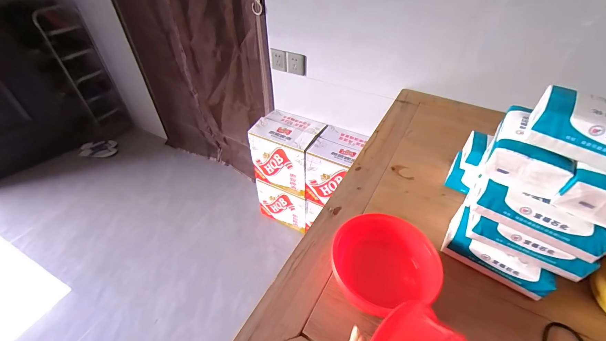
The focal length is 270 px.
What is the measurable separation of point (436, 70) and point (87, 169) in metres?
2.33

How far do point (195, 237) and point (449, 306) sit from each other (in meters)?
1.44

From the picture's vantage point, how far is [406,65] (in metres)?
1.05

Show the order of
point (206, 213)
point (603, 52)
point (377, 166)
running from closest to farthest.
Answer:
point (377, 166) < point (603, 52) < point (206, 213)

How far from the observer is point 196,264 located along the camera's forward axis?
4.805ft

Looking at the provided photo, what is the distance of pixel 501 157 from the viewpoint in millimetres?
385

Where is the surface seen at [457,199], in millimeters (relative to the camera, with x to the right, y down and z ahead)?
(354, 66, 621)

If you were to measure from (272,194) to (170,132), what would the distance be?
121.6 cm

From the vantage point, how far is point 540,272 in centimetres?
43.6

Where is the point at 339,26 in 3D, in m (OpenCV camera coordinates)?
(0.146, -0.581, 1.096)

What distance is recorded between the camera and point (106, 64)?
2140 mm

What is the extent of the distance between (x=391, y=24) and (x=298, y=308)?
1.03m

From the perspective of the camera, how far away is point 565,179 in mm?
353

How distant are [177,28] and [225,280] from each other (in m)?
1.32

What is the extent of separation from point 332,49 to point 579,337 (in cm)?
108.0

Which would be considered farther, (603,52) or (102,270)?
(102,270)

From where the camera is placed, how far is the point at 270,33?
118.1 centimetres

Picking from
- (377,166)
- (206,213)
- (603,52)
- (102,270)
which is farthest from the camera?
(206,213)

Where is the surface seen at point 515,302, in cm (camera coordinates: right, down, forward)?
(35.5, 22.0, 45.4)

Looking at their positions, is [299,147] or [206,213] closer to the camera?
[299,147]

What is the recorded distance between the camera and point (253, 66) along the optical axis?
4.314 ft

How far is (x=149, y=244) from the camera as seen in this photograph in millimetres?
1539

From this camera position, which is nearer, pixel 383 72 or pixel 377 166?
pixel 377 166
